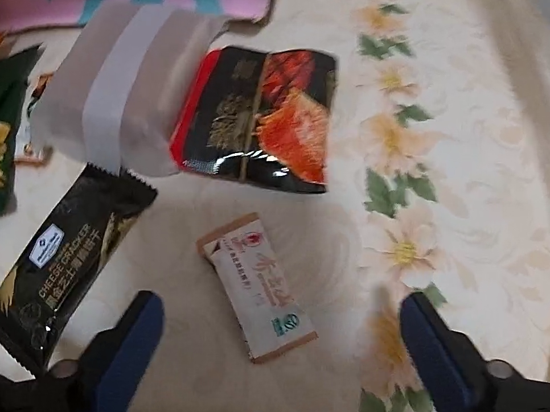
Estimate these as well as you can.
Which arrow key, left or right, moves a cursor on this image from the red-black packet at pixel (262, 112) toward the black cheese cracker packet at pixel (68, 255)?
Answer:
Left
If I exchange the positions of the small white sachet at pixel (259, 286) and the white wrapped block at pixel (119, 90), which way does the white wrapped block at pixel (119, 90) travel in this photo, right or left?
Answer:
Right
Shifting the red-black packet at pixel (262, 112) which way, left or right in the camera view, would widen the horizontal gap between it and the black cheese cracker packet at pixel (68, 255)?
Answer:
Right
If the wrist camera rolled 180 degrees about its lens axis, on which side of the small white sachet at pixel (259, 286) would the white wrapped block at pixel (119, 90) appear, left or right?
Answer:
Right
